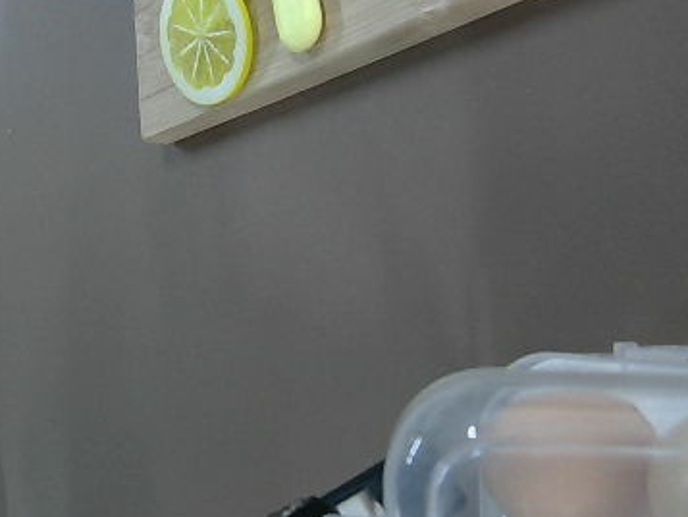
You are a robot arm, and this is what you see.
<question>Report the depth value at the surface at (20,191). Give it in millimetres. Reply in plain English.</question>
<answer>The camera sees the surface at (20,191) at a depth of 564mm.</answer>
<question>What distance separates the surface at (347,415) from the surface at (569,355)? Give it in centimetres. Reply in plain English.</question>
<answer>Going straight from the surface at (347,415) to the surface at (569,355) covers 10.0cm.</answer>
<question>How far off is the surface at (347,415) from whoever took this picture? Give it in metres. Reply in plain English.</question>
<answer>From where the picture was taken, the surface at (347,415) is about 0.347m away.</answer>
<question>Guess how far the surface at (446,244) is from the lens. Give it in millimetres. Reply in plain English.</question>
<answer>The surface at (446,244) appears at a camera distance of 313mm.</answer>
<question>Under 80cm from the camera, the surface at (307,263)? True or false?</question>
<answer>True</answer>
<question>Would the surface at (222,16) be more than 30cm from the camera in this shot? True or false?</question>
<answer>True</answer>
